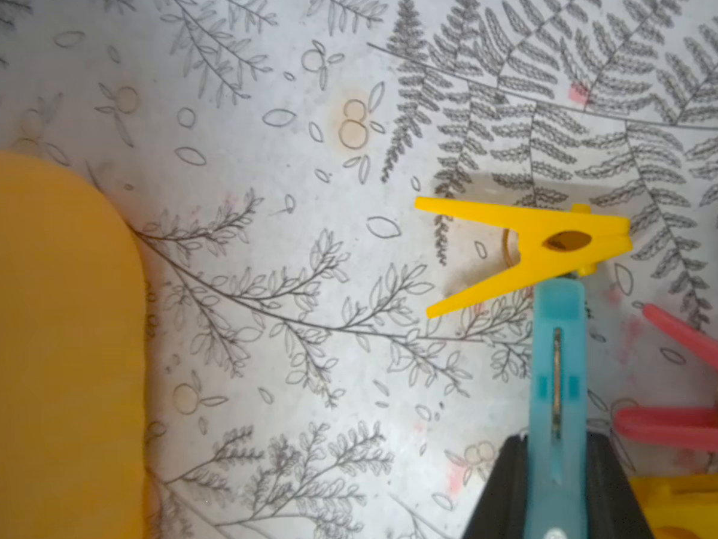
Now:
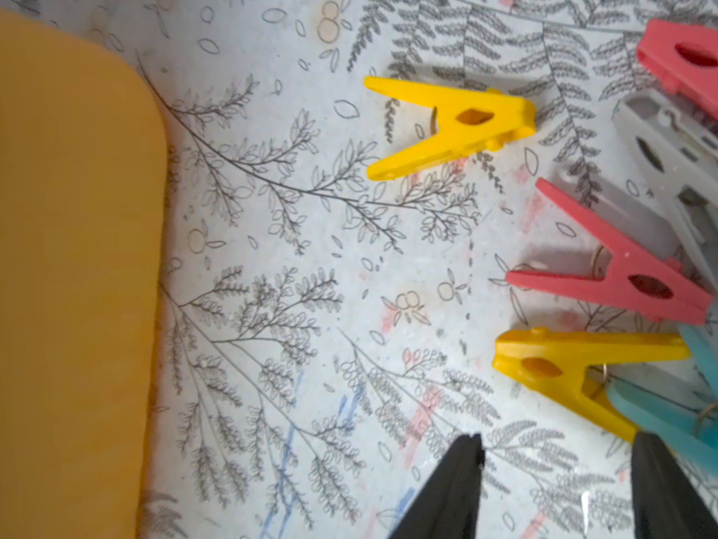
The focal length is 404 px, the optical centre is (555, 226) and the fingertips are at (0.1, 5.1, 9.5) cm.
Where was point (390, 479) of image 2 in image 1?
out of view
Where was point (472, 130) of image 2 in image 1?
[565, 257]
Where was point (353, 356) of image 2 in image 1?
[413, 526]
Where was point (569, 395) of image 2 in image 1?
out of view
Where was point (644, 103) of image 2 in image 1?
out of view
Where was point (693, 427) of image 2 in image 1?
out of view
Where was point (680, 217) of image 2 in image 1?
out of view
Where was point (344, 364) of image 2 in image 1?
[401, 538]
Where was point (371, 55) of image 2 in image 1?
[412, 162]
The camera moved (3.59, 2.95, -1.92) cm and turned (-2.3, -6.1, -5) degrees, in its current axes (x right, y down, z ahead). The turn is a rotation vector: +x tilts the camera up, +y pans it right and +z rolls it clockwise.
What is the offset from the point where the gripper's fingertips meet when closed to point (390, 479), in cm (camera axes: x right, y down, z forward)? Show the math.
Same point in image 1: out of view, so can't triangulate
Depth ≈ 13.9 cm
Right of the camera ≈ -5.7 cm
Down from the camera ≈ 8.1 cm
From the fingertips = (right, down, depth) - fingertips = (-5.7, 8.1, 13.9) - (0.1, 5.1, 9.5) = (-5.8, 3.0, 4.4) cm
Would the fingertips close on that exact spot? no
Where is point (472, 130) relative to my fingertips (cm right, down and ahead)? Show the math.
Same point in image 1: (565, 257)
Lens distortion: small
With the camera's turn undone = (565, 257) rotated by (2.3, 6.1, 5) degrees = (606, 244)
Shift in x = 606 - 472 = 134 px
Pixels from centre = 606 - 555 = 51 px
Depth = (focal length · move right - pixels from centre · move ahead) / shift = (404 · 3.59 - 51 · (-1.92)) / 134 = (1450.36 - (-97.92)) / 134 = 1548.28 / 134 = 11.6 cm
Right of the camera ≈ -2.4 cm
Down from the camera ≈ -2.6 cm
From the fingertips = (right, down, depth) - fingertips = (-2.4, -2.6, 11.6) - (0.1, 5.1, 9.5) = (-2.5, -7.7, 2.1) cm
Would the fingertips close on that exact spot? no
